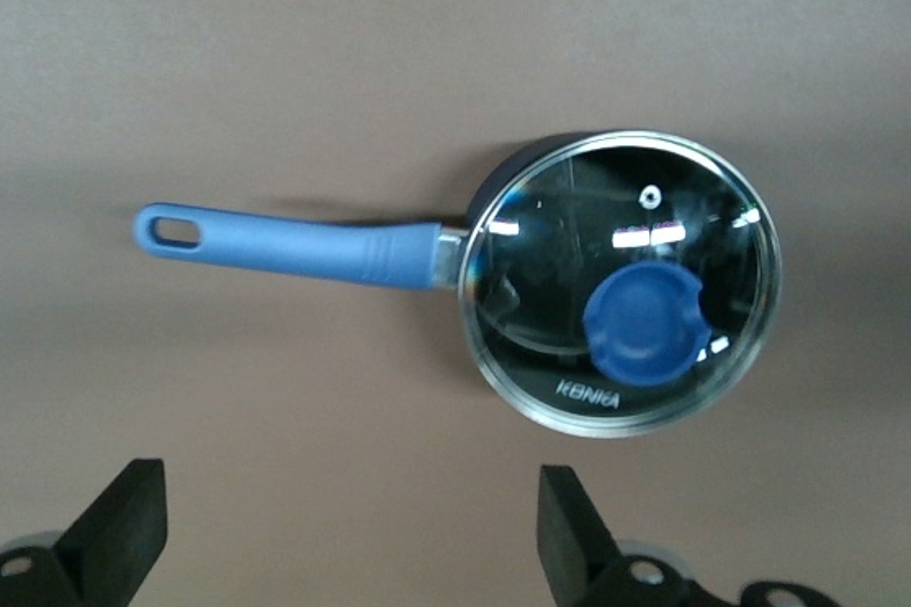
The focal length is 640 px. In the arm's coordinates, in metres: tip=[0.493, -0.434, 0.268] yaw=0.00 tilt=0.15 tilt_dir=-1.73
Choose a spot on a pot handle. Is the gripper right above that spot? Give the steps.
Pot handle: pixel (360, 254)
Going straight down, the gripper lands at: (386, 260)
Error right in the picture: about -0.010 m
Error up in the picture: about 0.024 m
Picture right, in the arm's axes = (cos(yaw), sin(yaw)) = (cos(0.00), sin(0.00)) = (1.000, 0.000)
Picture up, in the arm's axes = (-sin(yaw), cos(yaw)) = (0.000, 1.000)
Move = error right * picture right + error up * picture up = -0.010 * (1.000, 0.000) + 0.024 * (0.000, 1.000) = (-0.010, 0.024) m
Goal = tip + move = (0.493, -0.434) + (-0.010, 0.024) = (0.483, -0.410) m
Distance to move = sqrt((-0.010)^2 + 0.024^2) = 0.026 m
Lined up (within 0.02 m)? 0.026 >= 0.02, so no
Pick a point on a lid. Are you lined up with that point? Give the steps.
Lid: pixel (601, 318)
Going straight down, the gripper lands at: (386, 260)
Error right in the picture: about 0.106 m
Error up in the picture: about 0.001 m
Picture right, in the arm's axes = (cos(yaw), sin(yaw)) = (cos(0.00), sin(0.00)) = (1.000, 0.000)
Picture up, in the arm's axes = (-sin(yaw), cos(yaw)) = (0.000, 1.000)
Move = error right * picture right + error up * picture up = 0.106 * (1.000, 0.000) + 0.001 * (0.000, 1.000) = (0.106, 0.001) m
Goal = tip + move = (0.493, -0.434) + (0.106, 0.001) = (0.599, -0.433) m
Distance to move = sqrt(0.106^2 + 0.001^2) = 0.106 m
Lined up (within 0.02 m)? 0.106 >= 0.02, so no
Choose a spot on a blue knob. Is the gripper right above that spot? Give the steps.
Blue knob: pixel (646, 328)
Going straight down, the gripper lands at: (386, 260)
Error right in the picture: about 0.129 m
Error up in the picture: about -0.006 m
Picture right, in the arm's axes = (cos(yaw), sin(yaw)) = (cos(0.00), sin(0.00)) = (1.000, 0.000)
Picture up, in the arm's axes = (-sin(yaw), cos(yaw)) = (0.000, 1.000)
Move = error right * picture right + error up * picture up = 0.129 * (1.000, 0.000) + (-0.006) * (0.000, 1.000) = (0.129, -0.006) m
Goal = tip + move = (0.493, -0.434) + (0.129, -0.006) = (0.622, -0.440) m
Distance to move = sqrt(0.129^2 + (-0.006)^2) = 0.129 m
Lined up (within 0.02 m)? 0.129 >= 0.02, so no
